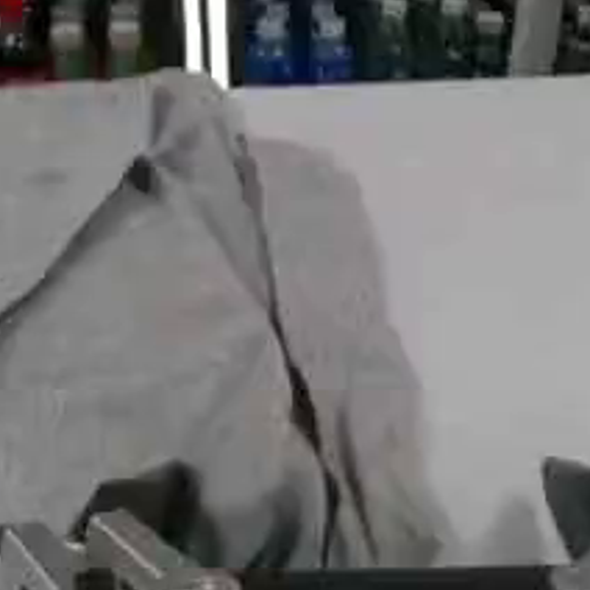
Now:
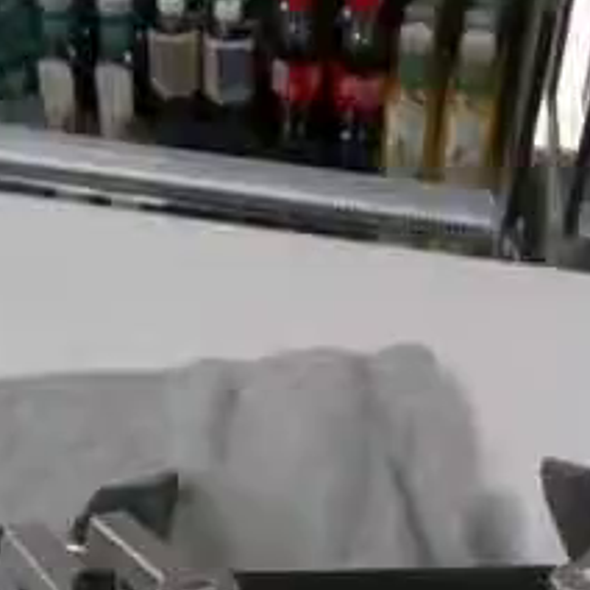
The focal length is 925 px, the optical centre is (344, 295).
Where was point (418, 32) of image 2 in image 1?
[68, 29]
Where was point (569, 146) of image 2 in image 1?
hidden
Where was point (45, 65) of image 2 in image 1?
out of view
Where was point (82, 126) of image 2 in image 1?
out of view
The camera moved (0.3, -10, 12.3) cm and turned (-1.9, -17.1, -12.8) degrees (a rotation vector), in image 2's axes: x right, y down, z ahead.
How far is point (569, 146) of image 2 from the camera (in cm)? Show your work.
Match in image 1: hidden, so can't triangulate
Depth ≈ 99.2 cm
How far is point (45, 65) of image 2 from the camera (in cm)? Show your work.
Match in image 1: out of view, so can't triangulate
Depth ≈ 112.5 cm
